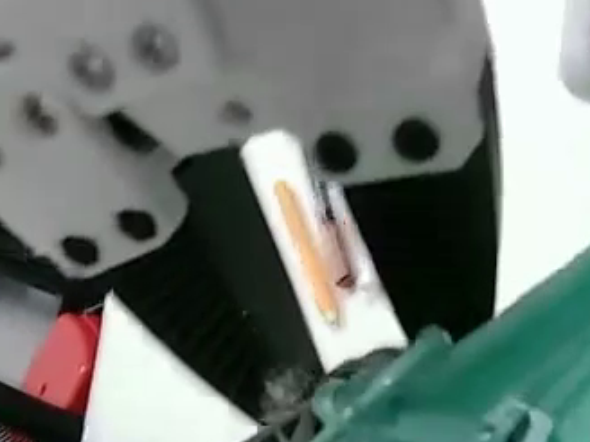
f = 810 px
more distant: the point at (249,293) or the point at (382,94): The point at (249,293)
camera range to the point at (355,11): 4 inches
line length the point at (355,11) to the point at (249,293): 3 inches
